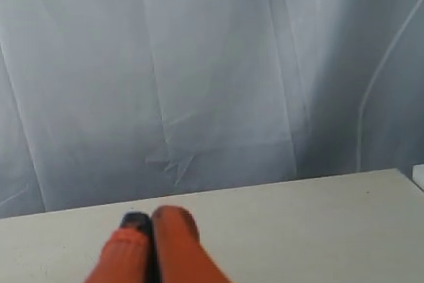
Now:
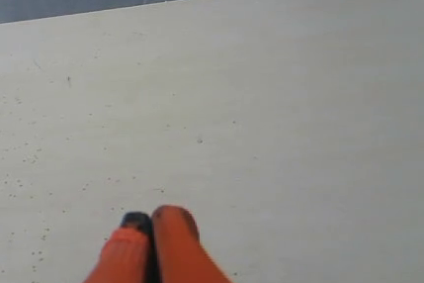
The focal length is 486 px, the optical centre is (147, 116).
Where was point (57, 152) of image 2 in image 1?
out of view
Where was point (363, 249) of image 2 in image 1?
out of view
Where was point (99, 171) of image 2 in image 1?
out of view
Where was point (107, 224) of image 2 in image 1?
out of view
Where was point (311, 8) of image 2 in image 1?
[321, 207]
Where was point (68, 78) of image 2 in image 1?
hidden
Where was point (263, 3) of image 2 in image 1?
[279, 199]
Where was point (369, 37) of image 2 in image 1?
[372, 242]
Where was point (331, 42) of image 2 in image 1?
[340, 245]
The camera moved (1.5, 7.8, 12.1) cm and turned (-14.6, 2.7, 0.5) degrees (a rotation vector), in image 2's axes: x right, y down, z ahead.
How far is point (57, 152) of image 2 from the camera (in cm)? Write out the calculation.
Same point in image 1: out of view, so can't triangulate
Estimated depth ≈ 42.7 cm
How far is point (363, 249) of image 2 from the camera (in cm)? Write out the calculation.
Same point in image 1: out of view, so can't triangulate
Estimated depth ≈ 31.2 cm
